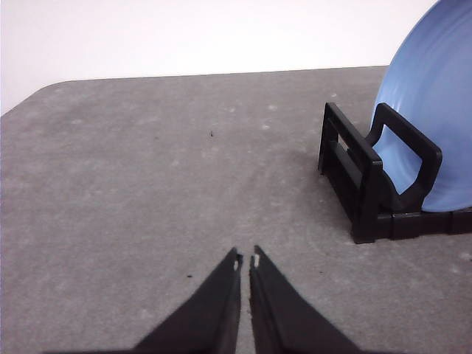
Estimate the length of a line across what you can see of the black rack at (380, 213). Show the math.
True size ≈ 12.7 cm
Edges: (386, 105), (399, 238)
Apparent size = √((399 − 386)² + (238 − 105)²) = 134 px
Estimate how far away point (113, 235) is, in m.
0.30
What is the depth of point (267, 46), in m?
0.67
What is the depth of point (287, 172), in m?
0.38
